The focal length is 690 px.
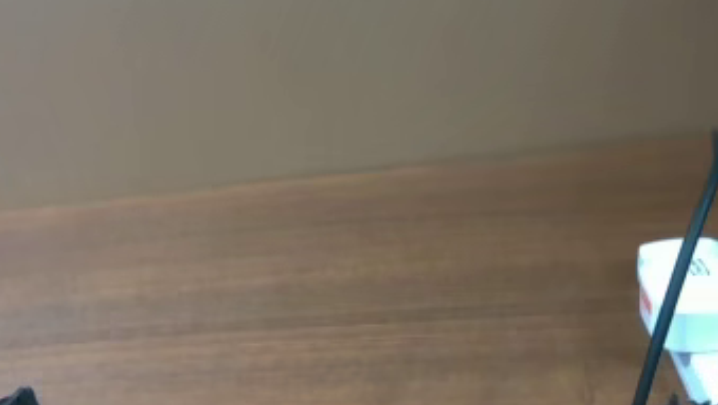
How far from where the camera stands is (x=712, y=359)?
318mm

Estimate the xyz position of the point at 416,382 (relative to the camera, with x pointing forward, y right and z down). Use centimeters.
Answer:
(37.5, 3.1, 9.7)

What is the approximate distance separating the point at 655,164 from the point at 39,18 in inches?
21.53

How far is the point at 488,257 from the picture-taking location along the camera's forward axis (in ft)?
1.554

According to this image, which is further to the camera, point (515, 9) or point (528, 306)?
point (515, 9)

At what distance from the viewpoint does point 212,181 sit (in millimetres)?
668

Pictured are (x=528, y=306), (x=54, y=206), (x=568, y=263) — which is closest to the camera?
(x=528, y=306)

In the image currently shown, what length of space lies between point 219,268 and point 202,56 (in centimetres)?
20.4

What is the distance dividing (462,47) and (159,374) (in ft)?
1.179

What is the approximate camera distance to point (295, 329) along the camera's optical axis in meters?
0.437

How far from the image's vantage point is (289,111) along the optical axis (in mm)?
629

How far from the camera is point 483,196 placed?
55.7cm

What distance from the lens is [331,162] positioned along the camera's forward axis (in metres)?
0.648

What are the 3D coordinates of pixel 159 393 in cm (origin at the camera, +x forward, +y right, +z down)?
(40.3, -11.5, 11.0)

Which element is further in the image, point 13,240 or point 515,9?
point 13,240

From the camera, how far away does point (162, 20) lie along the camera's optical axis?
1.970 ft

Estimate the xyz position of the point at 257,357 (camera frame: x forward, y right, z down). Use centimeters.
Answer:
(41.9, -6.1, 9.3)

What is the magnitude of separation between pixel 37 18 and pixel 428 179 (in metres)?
0.376

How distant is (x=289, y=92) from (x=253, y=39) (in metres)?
0.056

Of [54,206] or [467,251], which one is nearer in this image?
[467,251]

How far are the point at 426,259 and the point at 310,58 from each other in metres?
0.225

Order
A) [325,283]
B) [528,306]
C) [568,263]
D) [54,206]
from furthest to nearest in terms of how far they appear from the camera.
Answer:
[54,206], [325,283], [568,263], [528,306]

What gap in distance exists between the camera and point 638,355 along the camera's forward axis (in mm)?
365
